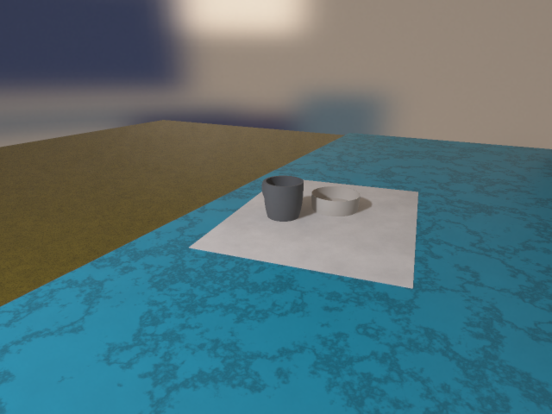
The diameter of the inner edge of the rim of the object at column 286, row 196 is 7.3cm.
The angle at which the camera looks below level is 20°.
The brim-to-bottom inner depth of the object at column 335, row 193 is 2.8cm.
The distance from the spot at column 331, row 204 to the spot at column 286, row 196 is 10.7cm.
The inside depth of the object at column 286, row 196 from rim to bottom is 7.4cm.
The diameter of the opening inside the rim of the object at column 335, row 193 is 10.4cm.
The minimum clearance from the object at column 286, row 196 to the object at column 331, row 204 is 3.2cm.
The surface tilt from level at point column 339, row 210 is 85°.
